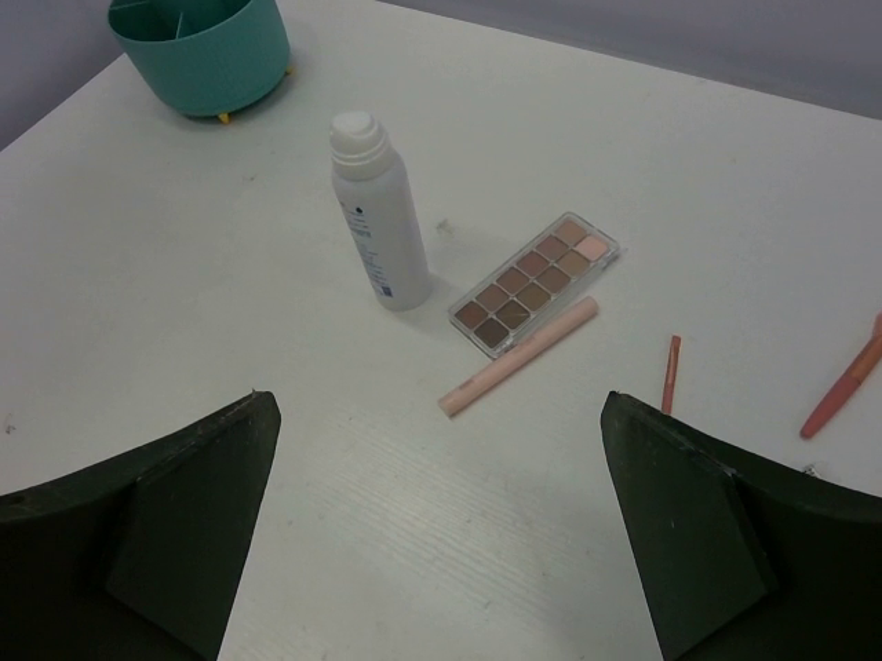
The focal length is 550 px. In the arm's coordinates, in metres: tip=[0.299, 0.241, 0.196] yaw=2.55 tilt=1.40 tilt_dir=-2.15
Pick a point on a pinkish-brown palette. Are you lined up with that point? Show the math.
Pinkish-brown palette: at (534, 285)
Going straight down, the gripper lands at: (478, 537)
Gap right in the picture ≈ 0.047 m
Gap up in the picture ≈ 0.172 m
Picture right, in the arm's axes = (cos(yaw), sin(yaw)) = (cos(2.55), sin(2.55)) = (-0.830, 0.558)
Picture up, in the arm's axes = (-sin(yaw), cos(yaw)) = (-0.558, -0.830)
Move = gap right × picture right + gap up × picture up = 0.047 × (-0.830, 0.558) + 0.172 × (-0.558, -0.830) = (-0.135, -0.117) m
Target = tip + move = (0.299, 0.241) + (-0.135, -0.117) = (0.164, 0.124) m
Length of the move = √((-0.135)² + (-0.117)²) = 0.179 m
Lined up (within 0.02 m)? 0.179 ≥ 0.02, so no
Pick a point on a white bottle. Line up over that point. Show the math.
White bottle: at (372, 186)
Going straight down, the gripper lands at: (478, 537)
Gap right in the picture ≈ -0.044 m
Gap up in the picture ≈ 0.161 m
Picture right, in the arm's axes = (cos(yaw), sin(yaw)) = (cos(2.55), sin(2.55)) = (-0.830, 0.558)
Picture up, in the arm's axes = (-sin(yaw), cos(yaw)) = (-0.558, -0.830)
Move = gap right × picture right + gap up × picture up = -0.044 × (-0.830, 0.558) + 0.161 × (-0.558, -0.830) = (-0.053, -0.158) m
Target = tip + move = (0.299, 0.241) + (-0.053, -0.158) = (0.246, 0.083) m
Length of the move = √((-0.053)² + (-0.158)²) = 0.167 m
Lined up before moving (within 0.02 m)? 0.167 ≥ 0.02, so no
